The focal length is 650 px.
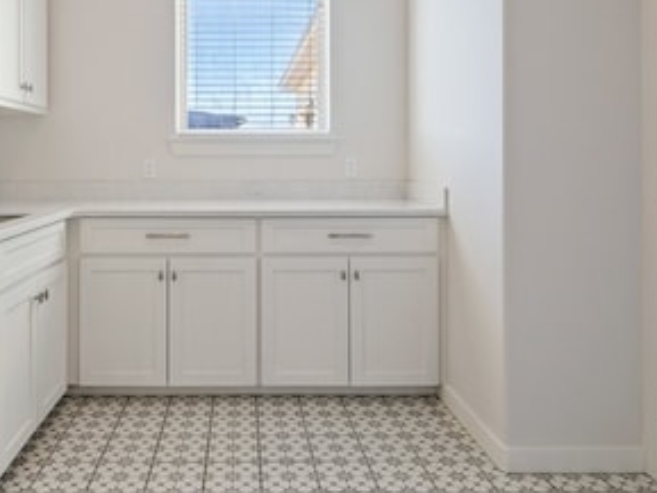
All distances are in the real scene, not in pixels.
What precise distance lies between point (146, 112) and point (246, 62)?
643 mm

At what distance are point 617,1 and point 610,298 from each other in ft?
3.49

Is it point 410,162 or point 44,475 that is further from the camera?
point 410,162

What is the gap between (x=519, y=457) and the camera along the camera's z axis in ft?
8.34

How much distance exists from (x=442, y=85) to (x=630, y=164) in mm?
938

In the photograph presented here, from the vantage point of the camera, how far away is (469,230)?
2851mm

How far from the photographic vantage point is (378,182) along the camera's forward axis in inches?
147

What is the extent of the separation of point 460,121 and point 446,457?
137cm

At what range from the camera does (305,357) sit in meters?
3.16

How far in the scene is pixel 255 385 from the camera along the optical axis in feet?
10.3

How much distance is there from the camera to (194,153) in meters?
3.57

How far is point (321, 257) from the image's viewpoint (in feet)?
10.3

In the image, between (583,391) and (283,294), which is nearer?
(583,391)

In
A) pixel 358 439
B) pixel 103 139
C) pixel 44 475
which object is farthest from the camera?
pixel 103 139

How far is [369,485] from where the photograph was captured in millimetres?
2381

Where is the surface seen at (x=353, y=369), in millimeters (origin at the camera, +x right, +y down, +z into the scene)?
(99, 573, 3190)

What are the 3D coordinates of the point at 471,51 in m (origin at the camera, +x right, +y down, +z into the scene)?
(0.57, -0.80, 2.70)

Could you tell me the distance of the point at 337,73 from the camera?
3.64 meters

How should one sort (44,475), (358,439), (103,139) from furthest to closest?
1. (103,139)
2. (358,439)
3. (44,475)

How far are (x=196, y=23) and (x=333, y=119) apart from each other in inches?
37.5

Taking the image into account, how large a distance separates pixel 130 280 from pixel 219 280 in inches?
16.7

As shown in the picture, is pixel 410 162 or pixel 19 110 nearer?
pixel 19 110

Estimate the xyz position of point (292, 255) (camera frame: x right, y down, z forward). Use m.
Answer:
(-0.19, 0.04, 3.12)
